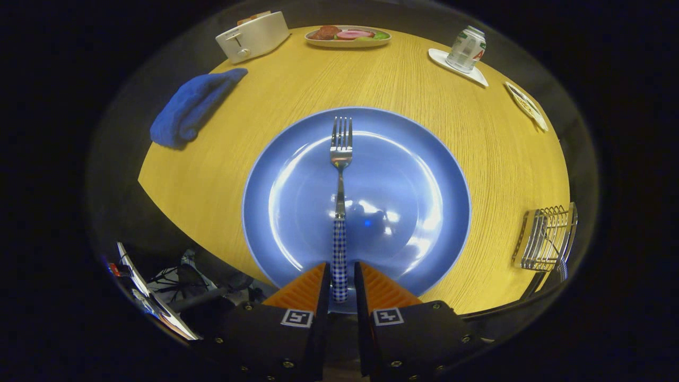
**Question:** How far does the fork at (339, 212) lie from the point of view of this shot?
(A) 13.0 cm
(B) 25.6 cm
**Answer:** A

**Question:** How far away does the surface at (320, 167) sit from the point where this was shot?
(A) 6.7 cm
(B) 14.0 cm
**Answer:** B

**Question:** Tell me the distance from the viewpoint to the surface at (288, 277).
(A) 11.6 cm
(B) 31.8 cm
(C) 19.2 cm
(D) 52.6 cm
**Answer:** A

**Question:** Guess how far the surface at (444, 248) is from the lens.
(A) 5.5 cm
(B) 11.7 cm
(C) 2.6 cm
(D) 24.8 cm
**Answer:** B

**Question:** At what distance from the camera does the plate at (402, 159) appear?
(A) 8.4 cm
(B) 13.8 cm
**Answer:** B

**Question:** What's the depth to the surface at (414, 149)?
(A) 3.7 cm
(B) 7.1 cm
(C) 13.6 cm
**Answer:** C

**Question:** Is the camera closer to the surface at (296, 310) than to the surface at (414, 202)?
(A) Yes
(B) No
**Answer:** A

